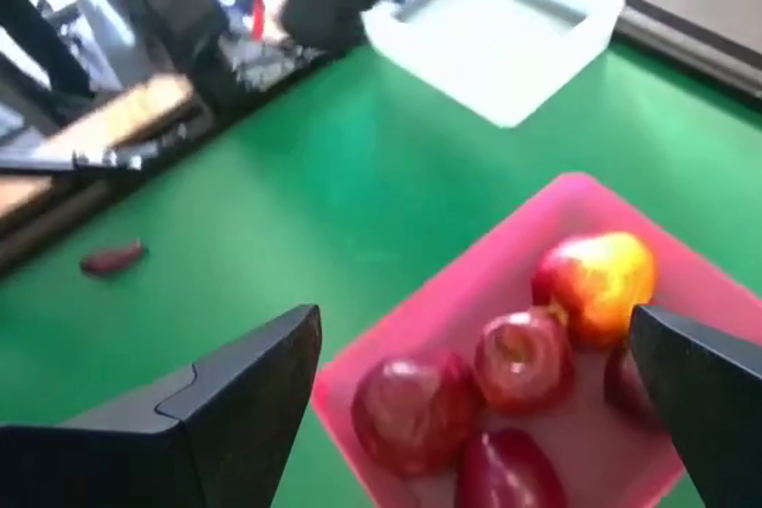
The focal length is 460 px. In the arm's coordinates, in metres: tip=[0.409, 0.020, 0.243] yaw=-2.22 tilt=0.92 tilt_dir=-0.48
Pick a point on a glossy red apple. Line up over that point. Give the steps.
Glossy red apple: pixel (507, 473)
Spot straight below the gripper: (534, 452)
Error right in the picture ≈ -0.016 m
Error up in the picture ≈ -0.013 m
Picture right, in the arm's axes = (cos(yaw), sin(yaw)) = (cos(-2.22), sin(-2.22)) = (-0.605, -0.797)
Picture up, in the arm's axes = (-sin(yaw), cos(yaw)) = (0.797, -0.605)
Move = error right × picture right + error up × picture up = -0.016 × (-0.605, -0.797) + (-0.013) × (0.797, -0.605) = (-0.001, 0.021) m
Target = tip + move = (0.409, 0.020) + (-0.001, 0.021) = (0.408, 0.041) m
Length of the move = √((-0.001)² + 0.021²) = 0.021 m
Already lined up (within 0.02 m)? 0.021 ≥ 0.02, so no
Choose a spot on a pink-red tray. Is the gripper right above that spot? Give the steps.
Pink-red tray: pixel (617, 463)
Spot straight below the gripper: (534, 452)
Error right in the picture ≈ 0.052 m
Error up in the picture ≈ -0.003 m
Picture right, in the arm's axes = (cos(yaw), sin(yaw)) = (cos(-2.22), sin(-2.22)) = (-0.605, -0.797)
Picture up, in the arm's axes = (-sin(yaw), cos(yaw)) = (0.797, -0.605)
Move = error right × picture right + error up × picture up = 0.052 × (-0.605, -0.797) + (-0.003) × (0.797, -0.605) = (-0.034, -0.040) m
Target = tip + move = (0.409, 0.020) + (-0.034, -0.040) = (0.375, -0.020) m
Length of the move = √((-0.034)² + (-0.040)²) = 0.052 m
Lined up (within 0.02 m)? 0.052 ≥ 0.02, so no
